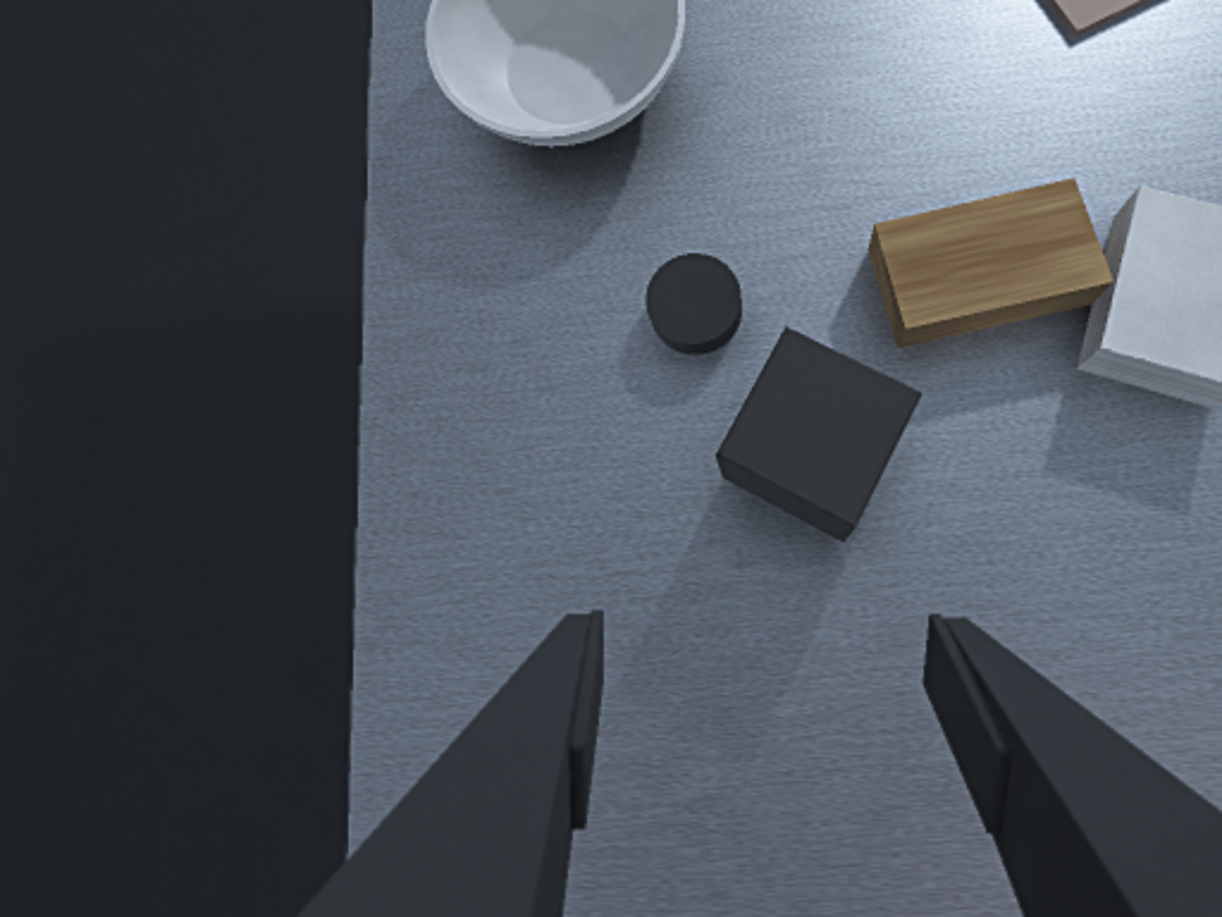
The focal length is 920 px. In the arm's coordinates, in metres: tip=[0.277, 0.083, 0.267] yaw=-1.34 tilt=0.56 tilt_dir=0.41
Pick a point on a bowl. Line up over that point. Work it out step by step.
Bowl: pixel (557, 27)
Going straight down, the gripper lands at: (769, 634)
Error right in the image ~ -0.098 m
Error up in the image ~ 0.280 m
Image right, in the arm's axes = (cos(yaw), sin(yaw)) = (cos(-1.34), sin(-1.34)) = (0.229, -0.973)
Image up, in the arm's axes = (-sin(yaw), cos(yaw)) = (0.973, 0.229)
Move = error right * image right + error up * image up = -0.098 * (0.229, -0.973) + 0.280 * (0.973, 0.229) = (0.250, 0.159) m
New position = tip + move = (0.277, 0.083) + (0.250, 0.159) = (0.527, 0.242) m
Length of the move = sqrt(0.250**2 + 0.159**2) = 0.296 m
Lined up already (within 0.02 m)? 0.296 >= 0.02, so no
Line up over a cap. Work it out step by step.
Cap: pixel (695, 304)
Going straight down, the gripper lands at: (769, 634)
Error right in the image ~ -0.029 m
Error up in the image ~ 0.132 m
Image right, in the arm's axes = (cos(yaw), sin(yaw)) = (cos(-1.34), sin(-1.34)) = (0.229, -0.973)
Image up, in the arm's axes = (-sin(yaw), cos(yaw)) = (0.973, 0.229)
Move = error right * image right + error up * image up = -0.029 * (0.229, -0.973) + 0.132 * (0.973, 0.229) = (0.122, 0.058) m
New position = tip + move = (0.277, 0.083) + (0.122, 0.058) = (0.399, 0.141) m
Length of the move = sqrt(0.122**2 + 0.058**2) = 0.135 m
Lined up already (within 0.02 m)? 0.135 >= 0.02, so no
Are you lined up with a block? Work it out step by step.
Block: pixel (817, 433)
Going straight down, the gripper lands at: (769, 634)
Error right in the image ~ 0.018 m
Error up in the image ~ 0.069 m
Image right, in the arm's axes = (cos(yaw), sin(yaw)) = (cos(-1.34), sin(-1.34)) = (0.229, -0.973)
Image up, in the arm's axes = (-sin(yaw), cos(yaw)) = (0.973, 0.229)
Move = error right * image right + error up * image up = 0.018 * (0.229, -0.973) + 0.069 * (0.973, 0.229) = (0.071, -0.002) m
New position = tip + move = (0.277, 0.083) + (0.071, -0.002) = (0.348, 0.081) m
Length of the move = sqrt(0.071**2 + (-0.002)**2) = 0.071 m
Lined up (within 0.02 m)? 0.071 >= 0.02, so no
